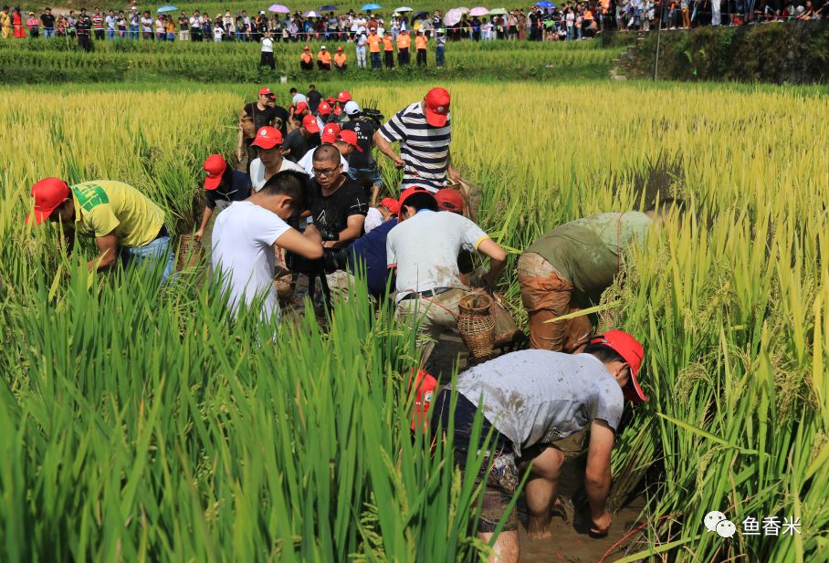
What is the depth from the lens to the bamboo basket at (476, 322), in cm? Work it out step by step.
Edges: (473, 290), (477, 363)
Real span parallel to the image plane: about 32.6 cm
Span in the image = sqrt((477 - 473)^2 + (363 - 290)^2) = 73 px
Focal length: about 780 px
Distance = focal length * real span / span in the image = 780 * 32.6 / 73 = 348.3 cm
